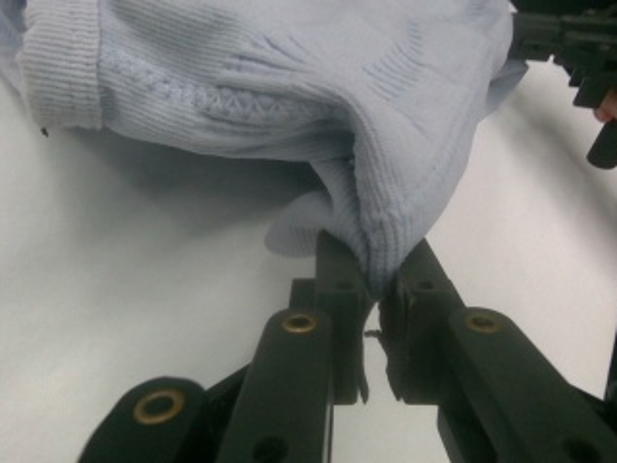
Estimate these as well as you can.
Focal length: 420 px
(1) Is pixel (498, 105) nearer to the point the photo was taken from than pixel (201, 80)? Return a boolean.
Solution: False
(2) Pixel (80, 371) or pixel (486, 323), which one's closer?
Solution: Pixel (486, 323).
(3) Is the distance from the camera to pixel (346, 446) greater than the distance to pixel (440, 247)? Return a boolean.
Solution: False
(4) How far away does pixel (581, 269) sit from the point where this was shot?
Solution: 29.9cm.
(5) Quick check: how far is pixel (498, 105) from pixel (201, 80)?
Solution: 28.7cm.
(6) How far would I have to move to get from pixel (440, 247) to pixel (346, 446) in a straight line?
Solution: 11.7cm.
